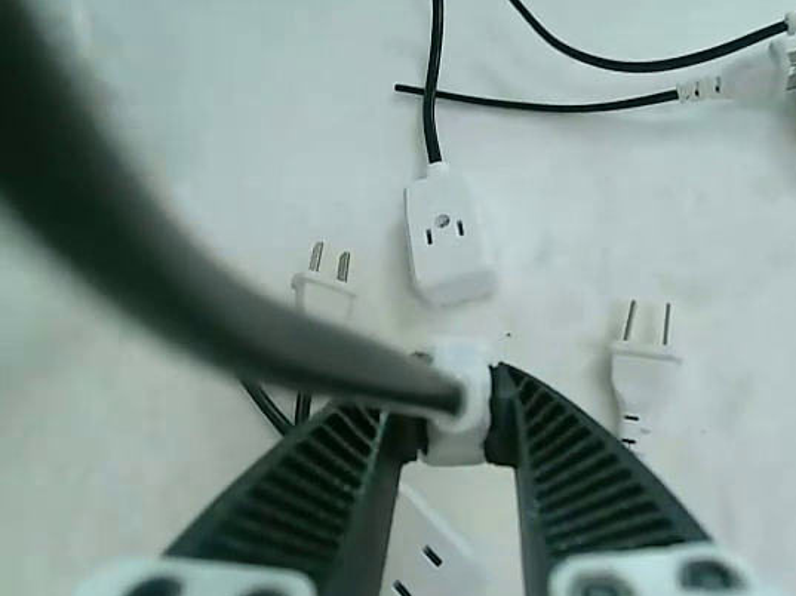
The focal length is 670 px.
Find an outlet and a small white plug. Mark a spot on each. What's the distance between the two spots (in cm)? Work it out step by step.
Outlet: at (433, 578), depth ≈ 19.1 cm
Small white plug: at (644, 374), depth ≈ 22.0 cm
Difference across the image ≈ 8.6 cm
Depth difference = 22.0 − 19.1 = 2.9 cm
Straight-line distance = √(difference across the image² + depth difference²) = √(8.6² + 2.9²) = 9.1 cm
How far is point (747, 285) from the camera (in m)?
0.228
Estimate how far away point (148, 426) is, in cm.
25.0
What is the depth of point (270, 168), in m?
0.300
